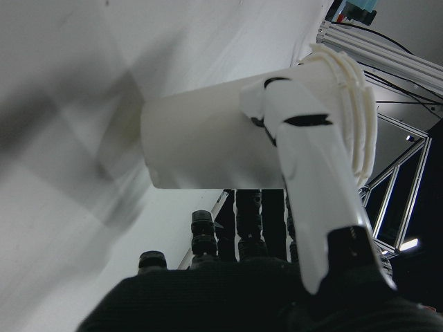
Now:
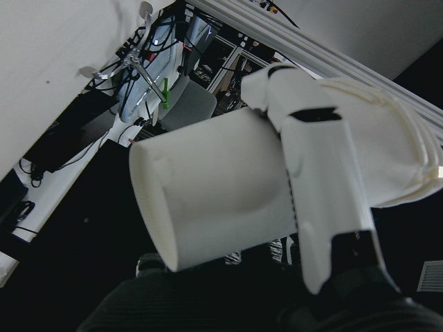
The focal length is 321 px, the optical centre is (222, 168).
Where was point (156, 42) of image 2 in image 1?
hidden
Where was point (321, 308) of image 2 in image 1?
on the gripper
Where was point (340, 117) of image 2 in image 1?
on the gripper
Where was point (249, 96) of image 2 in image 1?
moved
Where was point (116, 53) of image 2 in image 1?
hidden
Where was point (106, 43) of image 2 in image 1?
hidden
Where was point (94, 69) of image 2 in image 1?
hidden
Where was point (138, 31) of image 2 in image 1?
hidden
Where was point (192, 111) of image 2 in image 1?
hidden
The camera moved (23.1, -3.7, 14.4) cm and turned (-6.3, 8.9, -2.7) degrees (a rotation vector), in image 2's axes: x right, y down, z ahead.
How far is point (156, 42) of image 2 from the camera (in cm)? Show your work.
In image 1: hidden, so can't triangulate
Depth ≈ 83.4 cm
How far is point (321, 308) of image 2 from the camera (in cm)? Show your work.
In image 1: it moves with the camera, so can't triangulate
Depth ≈ 7.5 cm
